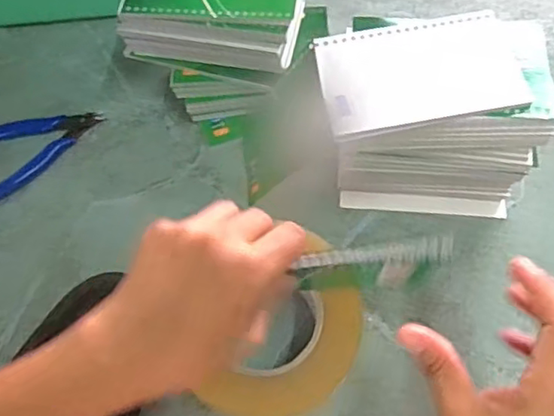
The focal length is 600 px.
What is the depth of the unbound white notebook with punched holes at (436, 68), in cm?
39.9
